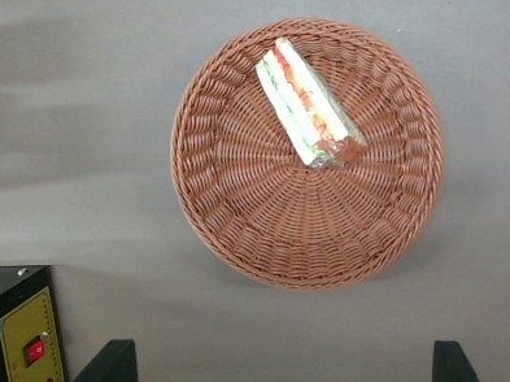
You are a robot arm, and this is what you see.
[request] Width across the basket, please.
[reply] 29.0 cm
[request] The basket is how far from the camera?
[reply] 58.0 cm
